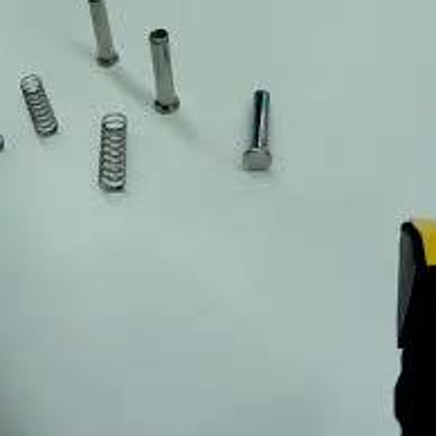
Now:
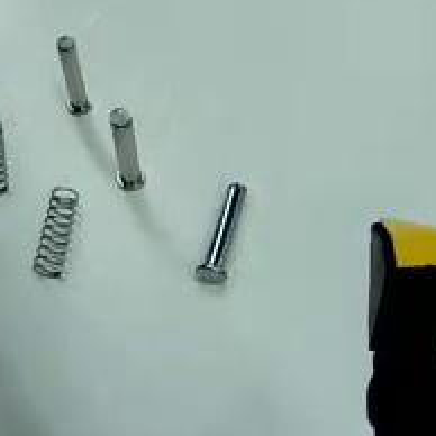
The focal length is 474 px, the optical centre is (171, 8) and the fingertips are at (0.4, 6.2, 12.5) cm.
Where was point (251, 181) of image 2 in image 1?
[272, 89]
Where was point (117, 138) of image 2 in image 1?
[156, 61]
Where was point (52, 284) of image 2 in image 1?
[116, 196]
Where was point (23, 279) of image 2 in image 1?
[88, 197]
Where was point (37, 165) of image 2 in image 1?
[79, 108]
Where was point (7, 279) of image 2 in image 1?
[73, 200]
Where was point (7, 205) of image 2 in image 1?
[59, 143]
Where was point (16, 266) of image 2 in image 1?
[79, 188]
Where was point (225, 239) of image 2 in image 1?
[265, 127]
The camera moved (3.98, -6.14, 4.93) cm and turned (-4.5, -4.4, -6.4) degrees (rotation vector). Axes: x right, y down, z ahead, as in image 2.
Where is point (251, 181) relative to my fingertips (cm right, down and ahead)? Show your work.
In image 1: (272, 89)
Lens distortion: significant, but it mostly cancels in the depth
Corrected for the turn = (272, 89) rotated by (4.5, 4.4, 6.4) degrees = (302, 65)
Disparity in y = 65 - 181 = -116 px
Pixels from centre = 65 - 8 = 57 px
Depth = (focal length * move down - pixels from centre * move ahead) / disparity = (474 * (-6.14) - 57 * 4.93) / (-116) = (-2910.36 - 281.01) / (-116) = -3191.37 / (-116) = 27.5 cm
Right of the camera ≈ 5.0 cm
Down from the camera ≈ 10.6 cm
Offset = (right, down, depth) - fingertips = (5.0, 10.6, 27.5) - (0.4, 6.2, 12.5) = (4.6, 4.4, 15.0) cm
Between the fingers? no
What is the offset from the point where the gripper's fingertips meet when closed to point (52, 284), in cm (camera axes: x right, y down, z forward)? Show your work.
In image 1: (116, 196)
Lens distortion: too large to triangulate
Depth ≈ 21.3 cm
Right of the camera ≈ -6.2 cm
Down from the camera ≈ 14.5 cm
Offset = (right, down, depth) - fingertips = (-6.2, 14.5, 21.3) - (0.4, 6.2, 12.5) = (-6.6, 8.3, 8.8) cm
Between the fingers? no
